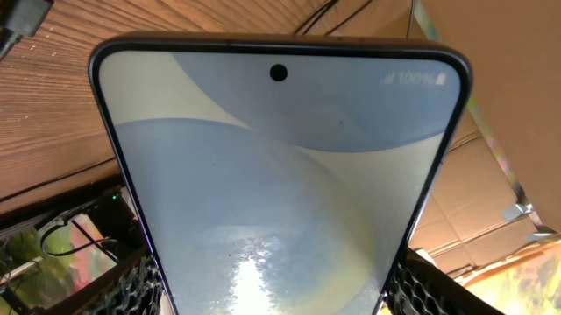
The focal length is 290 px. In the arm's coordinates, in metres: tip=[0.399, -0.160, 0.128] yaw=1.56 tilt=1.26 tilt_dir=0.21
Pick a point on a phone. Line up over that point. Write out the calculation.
Phone: pixel (281, 132)
Spot straight below the gripper: (278, 258)
Error right in the picture ≈ 0.024 m
Error up in the picture ≈ 0.031 m
Picture right, in the arm's axes = (cos(yaw), sin(yaw)) = (cos(1.56), sin(1.56)) = (0.011, 1.000)
Picture up, in the arm's axes = (-sin(yaw), cos(yaw)) = (-1.000, 0.011)
Move = error right · picture right + error up · picture up = 0.024 · (0.011, 1.000) + 0.031 · (-1.000, 0.011) = (-0.031, 0.024) m
Target = tip + move = (0.399, -0.160) + (-0.031, 0.024) = (0.368, -0.136) m
Length of the move = √((-0.031)² + 0.024²) = 0.039 m
Lined up before the move (within 0.02 m)? 0.039 ≥ 0.02, so no
